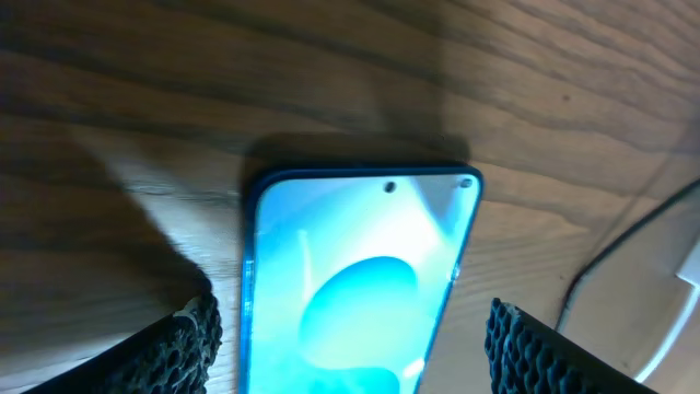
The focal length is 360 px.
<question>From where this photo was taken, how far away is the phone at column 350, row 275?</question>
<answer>Approx. 10.3 cm.</answer>
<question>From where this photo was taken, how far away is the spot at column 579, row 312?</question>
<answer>Approx. 23.6 cm.</answer>
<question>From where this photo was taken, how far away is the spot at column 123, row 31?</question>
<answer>Approx. 6.1 cm.</answer>
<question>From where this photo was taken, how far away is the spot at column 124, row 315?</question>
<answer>Approx. 8.2 cm.</answer>
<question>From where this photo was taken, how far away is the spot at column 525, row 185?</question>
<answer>Approx. 14.2 cm.</answer>
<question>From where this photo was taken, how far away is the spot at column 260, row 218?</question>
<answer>Approx. 8.2 cm.</answer>
